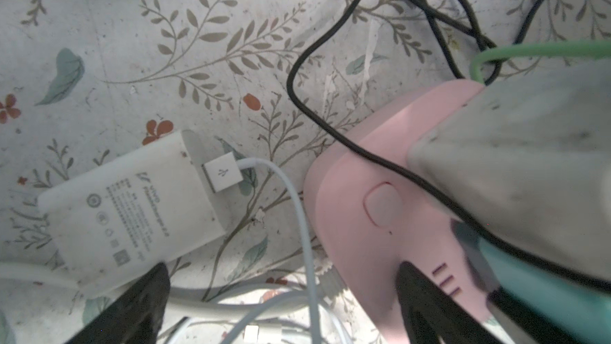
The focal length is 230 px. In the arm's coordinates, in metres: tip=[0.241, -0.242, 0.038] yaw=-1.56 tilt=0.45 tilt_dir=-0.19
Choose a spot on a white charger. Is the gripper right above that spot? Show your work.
White charger: pixel (140, 210)
Spot straight below the gripper: (274, 245)
Error right in the image: about -0.055 m
Error up in the image: about 0.027 m
Image right, in the arm's axes = (cos(yaw), sin(yaw)) = (cos(-1.56), sin(-1.56)) = (0.011, -1.000)
Image up, in the arm's axes = (-sin(yaw), cos(yaw)) = (1.000, 0.011)
Move = error right * image right + error up * image up = -0.055 * (0.011, -1.000) + 0.027 * (1.000, 0.011) = (0.026, 0.055) m
New position = tip + move = (0.241, -0.242) + (0.026, 0.055) = (0.267, -0.187) m
Distance to move = sqrt(0.026^2 + 0.055^2) = 0.061 m
Lined up (within 0.02 m)? 0.061 >= 0.02, so no
